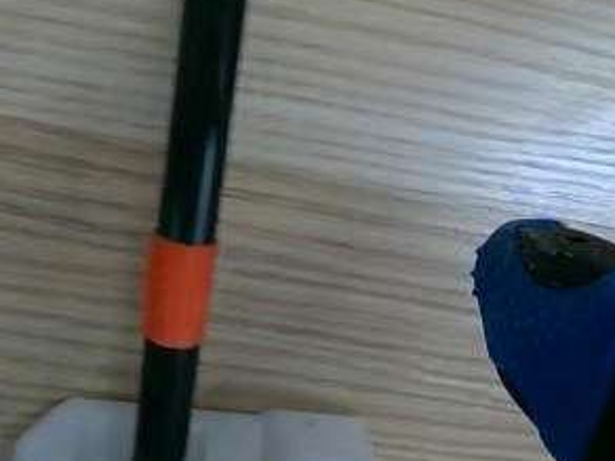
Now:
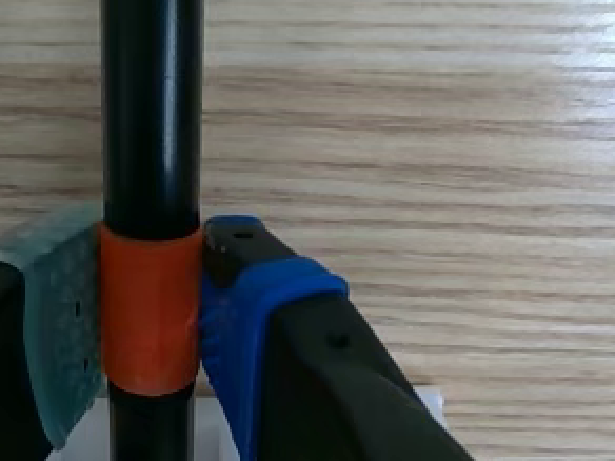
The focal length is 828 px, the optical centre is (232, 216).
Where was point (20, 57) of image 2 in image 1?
[122, 132]
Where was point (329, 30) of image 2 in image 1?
[338, 148]
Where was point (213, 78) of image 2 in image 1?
[258, 169]
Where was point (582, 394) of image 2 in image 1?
[459, 436]
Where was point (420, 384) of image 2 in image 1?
[346, 414]
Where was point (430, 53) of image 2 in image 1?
[400, 174]
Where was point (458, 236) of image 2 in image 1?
[395, 305]
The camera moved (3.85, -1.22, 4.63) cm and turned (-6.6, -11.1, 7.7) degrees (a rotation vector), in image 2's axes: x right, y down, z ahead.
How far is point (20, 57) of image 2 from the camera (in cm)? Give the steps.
Match in image 1: (122, 132)
Lens distortion: small
Without the rotation = (122, 132) rotated by (6.6, 11.1, -7.7) degrees = (265, 40)
Parallax in x = 265 - 20 = 245 px
Pixels from centre = 265 - 232 = 33 px
Depth = (focal length * move right - pixels from centre * move ahead) / parallax = (828 * 3.85 - 33 * 4.63) / 245 = (3187.8 - 152.79) / 245 = 3035.01 / 245 = 12.4 cm
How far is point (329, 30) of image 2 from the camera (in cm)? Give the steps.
Match in image 1: (338, 148)
Lens distortion: small
Without the rotation = (338, 148) rotated by (6.6, 11.1, -7.7) degrees = (493, 20)
Parallax in x = 493 - 329 = 164 px
Pixels from centre = 493 - 232 = 261 px
Depth = (focal length * move right - pixels from centre * move ahead) / parallax = (828 * 3.85 - 261 * 4.63) / 164 = (3187.8 - 1208.43) / 164 = 1979.37 / 164 = 12.1 cm
